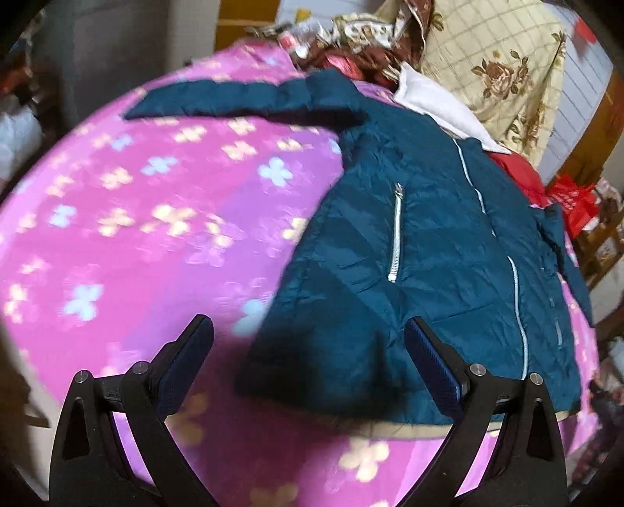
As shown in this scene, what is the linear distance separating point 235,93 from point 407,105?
48.2 centimetres

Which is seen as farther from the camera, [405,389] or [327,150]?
[327,150]

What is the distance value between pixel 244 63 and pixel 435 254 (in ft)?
2.170

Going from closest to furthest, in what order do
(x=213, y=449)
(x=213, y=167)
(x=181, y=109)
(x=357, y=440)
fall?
(x=213, y=449), (x=357, y=440), (x=213, y=167), (x=181, y=109)

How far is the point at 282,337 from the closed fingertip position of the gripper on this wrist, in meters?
0.018

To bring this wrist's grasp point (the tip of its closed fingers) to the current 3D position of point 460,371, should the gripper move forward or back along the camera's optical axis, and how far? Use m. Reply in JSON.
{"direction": "back", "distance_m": 0.067}

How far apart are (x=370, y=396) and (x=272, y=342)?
0.214 feet

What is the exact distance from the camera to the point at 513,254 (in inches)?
9.62

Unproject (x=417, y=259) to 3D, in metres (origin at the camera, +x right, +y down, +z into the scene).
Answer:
(0.092, 0.003, 0.189)

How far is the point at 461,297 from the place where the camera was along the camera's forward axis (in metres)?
0.171

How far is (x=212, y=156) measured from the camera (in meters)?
0.238

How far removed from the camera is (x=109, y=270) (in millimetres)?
138

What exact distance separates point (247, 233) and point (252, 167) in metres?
0.092

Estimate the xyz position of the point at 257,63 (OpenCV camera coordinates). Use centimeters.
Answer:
(-14.9, -56.3, 52.7)

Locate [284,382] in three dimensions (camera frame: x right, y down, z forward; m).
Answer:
(-0.013, 0.068, 0.117)

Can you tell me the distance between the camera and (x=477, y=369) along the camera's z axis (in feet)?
0.206

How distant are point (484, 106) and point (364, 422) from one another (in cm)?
115.1

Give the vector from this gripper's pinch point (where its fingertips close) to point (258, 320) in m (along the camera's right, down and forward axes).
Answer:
(-0.033, 0.008, 0.021)

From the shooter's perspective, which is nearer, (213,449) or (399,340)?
(213,449)

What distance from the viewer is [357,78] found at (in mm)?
661

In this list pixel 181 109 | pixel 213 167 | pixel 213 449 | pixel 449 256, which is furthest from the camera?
pixel 181 109

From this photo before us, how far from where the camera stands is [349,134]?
0.293 metres

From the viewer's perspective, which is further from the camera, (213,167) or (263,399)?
(213,167)

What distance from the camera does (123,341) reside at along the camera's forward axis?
11.6 centimetres

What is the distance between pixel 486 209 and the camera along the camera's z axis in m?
0.306

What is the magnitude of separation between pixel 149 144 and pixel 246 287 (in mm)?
235

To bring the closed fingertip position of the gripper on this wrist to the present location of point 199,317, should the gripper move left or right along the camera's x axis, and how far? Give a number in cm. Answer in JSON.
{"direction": "left", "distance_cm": 4.9}
